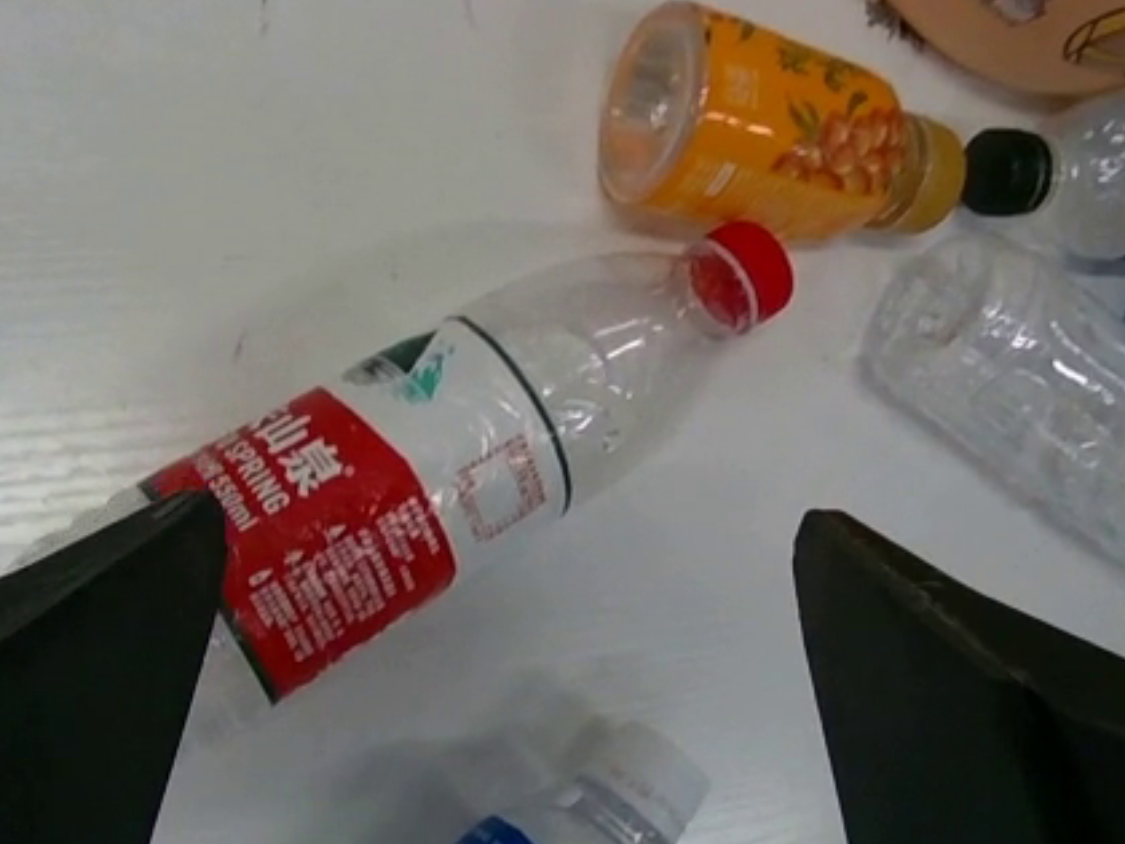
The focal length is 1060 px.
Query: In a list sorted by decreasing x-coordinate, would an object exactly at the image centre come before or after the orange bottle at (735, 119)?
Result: After
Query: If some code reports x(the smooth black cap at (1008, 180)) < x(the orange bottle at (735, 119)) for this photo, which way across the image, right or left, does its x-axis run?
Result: Left
